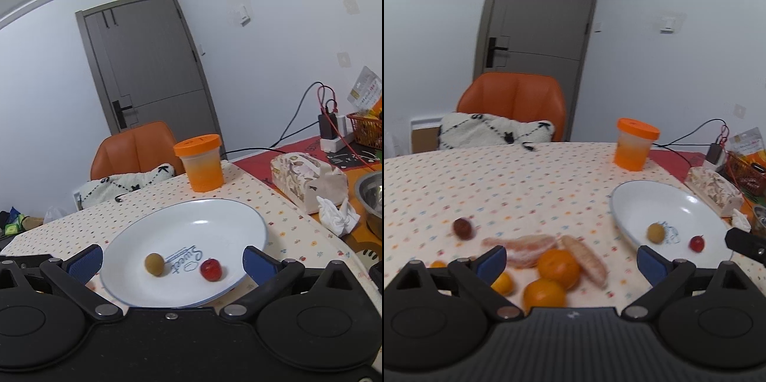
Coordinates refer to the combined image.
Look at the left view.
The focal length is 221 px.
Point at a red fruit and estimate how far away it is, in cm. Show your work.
Position in the image: (211, 269)
Opposite edges: (199, 269), (222, 269)
Apparent size = 222 − 199 = 23 px
Real size ≈ 2.4 cm
Distance from the camera = focal length × real size / apparent size = 221 × 2.4 / 23 = 23.1 cm
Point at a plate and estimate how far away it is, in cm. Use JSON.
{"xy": [224, 203], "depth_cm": 31.0}
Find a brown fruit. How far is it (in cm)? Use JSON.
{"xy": [154, 263], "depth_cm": 25.1}
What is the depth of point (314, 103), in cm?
69.1
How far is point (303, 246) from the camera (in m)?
0.219
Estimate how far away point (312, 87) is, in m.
0.663
